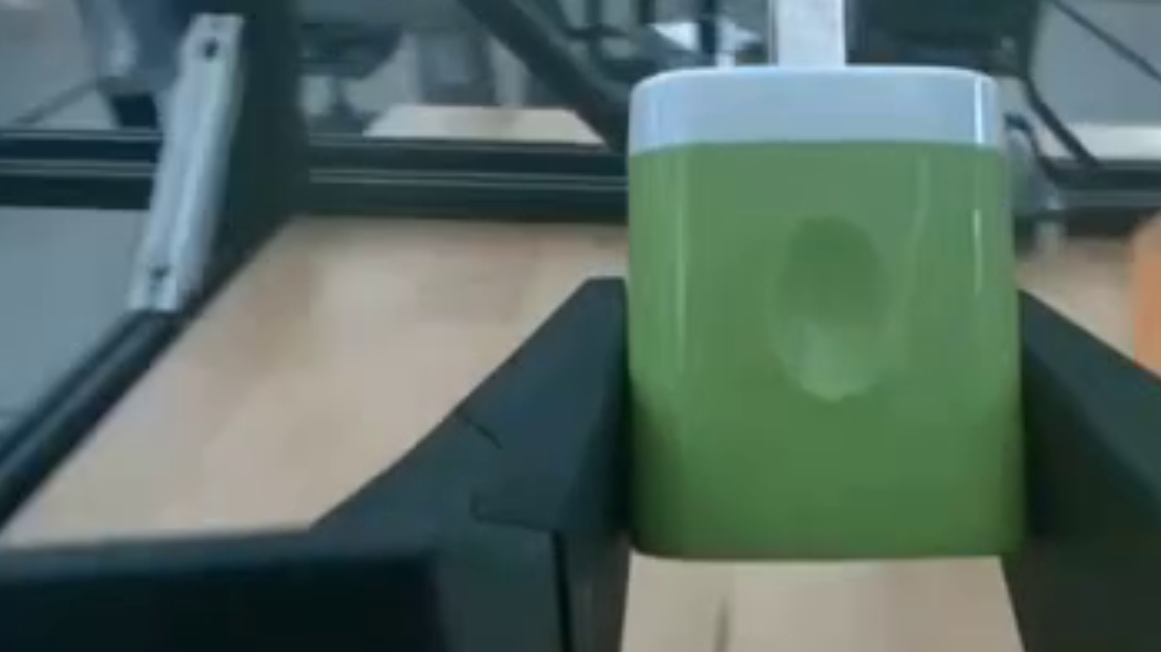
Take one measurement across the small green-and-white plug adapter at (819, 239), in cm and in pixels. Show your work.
Actual span ≈ 3.1 cm
Endpoints: (630, 244), (1009, 235)
Apparent span = √((1009 − 630)² + (244 − 235)²) = 379 px
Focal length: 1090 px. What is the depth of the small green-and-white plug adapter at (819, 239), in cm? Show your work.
Distance = focal length × actual span / apparent span = 1090 × 3.1 / 379 = 8.9 cm
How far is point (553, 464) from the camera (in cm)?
6.8
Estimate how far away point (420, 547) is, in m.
0.040
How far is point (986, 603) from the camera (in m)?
0.330
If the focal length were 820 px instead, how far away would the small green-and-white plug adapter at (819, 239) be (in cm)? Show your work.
Distance = focal length × actual span / apparent span = 820 × 3.1 / 379 = 6.7 cm
